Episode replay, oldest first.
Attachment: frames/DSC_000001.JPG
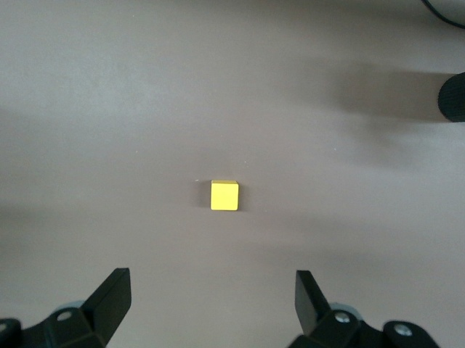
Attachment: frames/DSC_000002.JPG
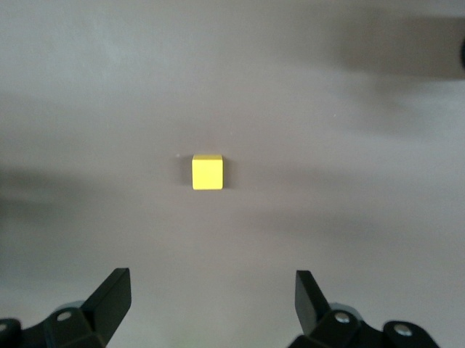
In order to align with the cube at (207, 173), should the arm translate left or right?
Left
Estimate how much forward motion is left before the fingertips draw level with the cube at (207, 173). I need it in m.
Approximately 0.303 metres
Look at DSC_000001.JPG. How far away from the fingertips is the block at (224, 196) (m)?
Approximately 0.358 metres
